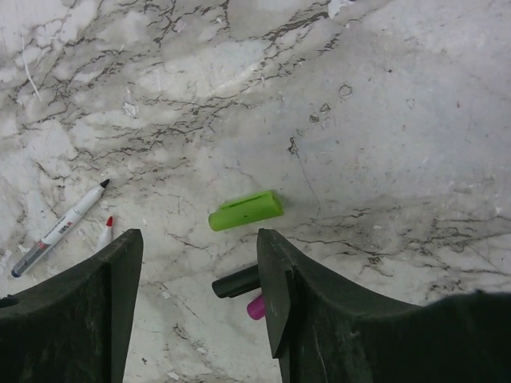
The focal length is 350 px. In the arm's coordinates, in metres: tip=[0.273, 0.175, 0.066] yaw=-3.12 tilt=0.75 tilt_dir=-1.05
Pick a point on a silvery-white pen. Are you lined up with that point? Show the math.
Silvery-white pen: at (76, 211)
Where the gripper would land, going straight down: (235, 210)
Gap right in the picture: about -0.114 m
Gap up in the picture: about -0.015 m
Picture right, in the arm's axes = (cos(yaw), sin(yaw)) = (cos(-3.12), sin(-3.12)) = (-1.000, -0.022)
Picture up, in the arm's axes = (-sin(yaw), cos(yaw)) = (0.022, -1.000)
Move = gap right * picture right + gap up * picture up = -0.114 * (-1.000, -0.022) + (-0.015) * (0.022, -1.000) = (0.114, 0.018) m
Target = tip + move = (0.273, 0.175) + (0.114, 0.018) = (0.387, 0.193) m
Length of the move = sqrt(0.114^2 + 0.018^2) = 0.115 m
Lined up (within 0.02 m)? 0.115 >= 0.02, so no
